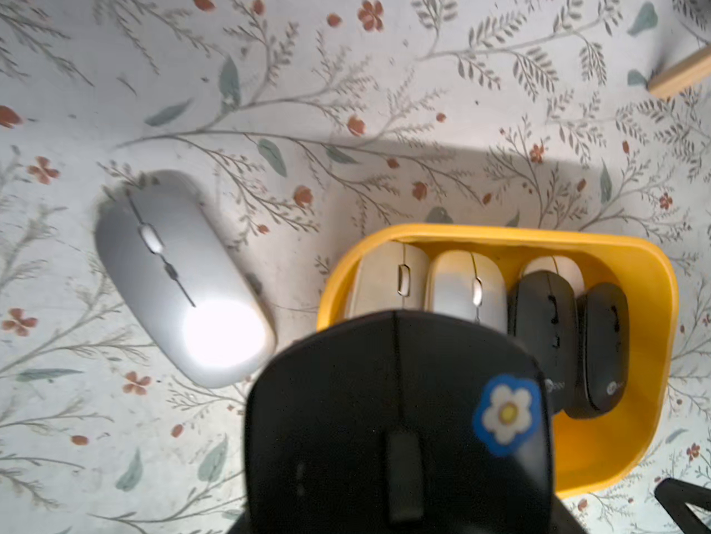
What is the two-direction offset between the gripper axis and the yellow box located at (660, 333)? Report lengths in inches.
Right 7.1 in, then down 2.0 in.

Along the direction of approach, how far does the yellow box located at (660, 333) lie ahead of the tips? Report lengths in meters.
0.156 m.

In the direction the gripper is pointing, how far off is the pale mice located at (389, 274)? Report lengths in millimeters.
136 mm.

